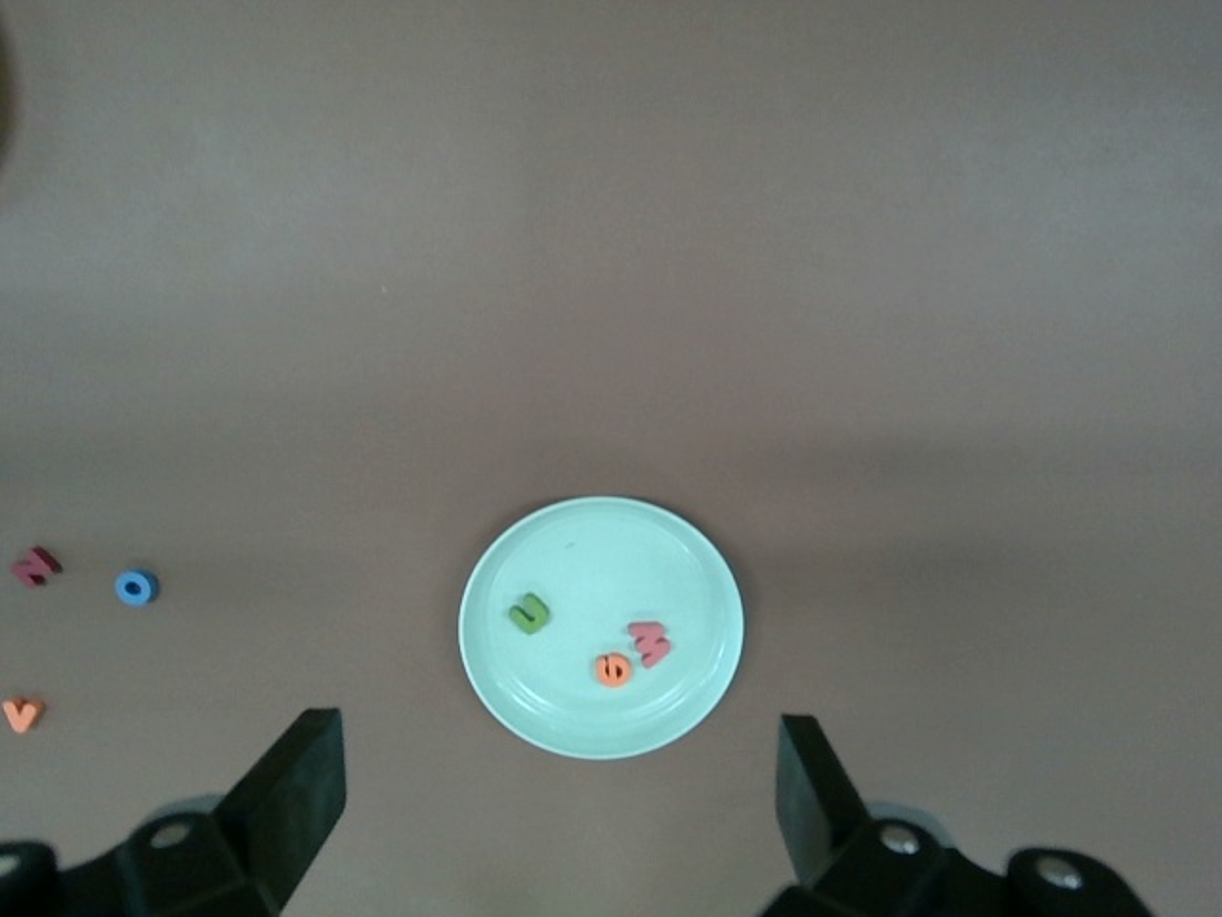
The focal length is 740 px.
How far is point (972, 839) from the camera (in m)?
0.582
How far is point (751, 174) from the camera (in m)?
0.473
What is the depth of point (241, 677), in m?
0.543
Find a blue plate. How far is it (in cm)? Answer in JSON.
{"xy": [613, 562], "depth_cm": 52.1}
